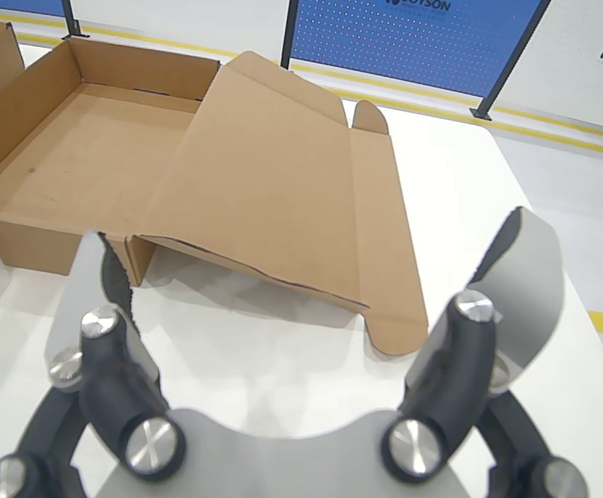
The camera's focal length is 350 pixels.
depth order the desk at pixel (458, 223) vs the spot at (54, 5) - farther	the spot at (54, 5)
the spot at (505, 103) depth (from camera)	2385 mm
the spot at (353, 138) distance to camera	491 mm
